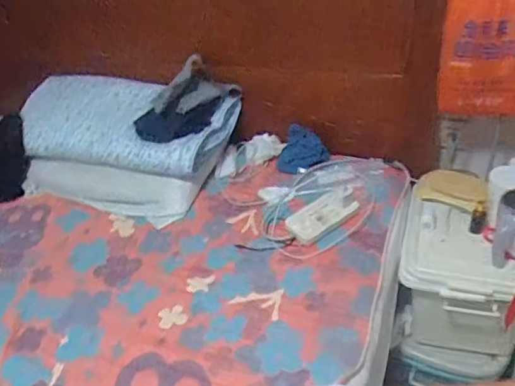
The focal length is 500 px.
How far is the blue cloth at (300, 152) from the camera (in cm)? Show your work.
Opposite edges: (278, 157), (329, 157)
Physical span ≈ 14.9 cm
Span in the image = 329 - 278 = 51 px
Distance = focal length × physical span / span in the image = 500 × 14.9 / 51 = 146.1 cm
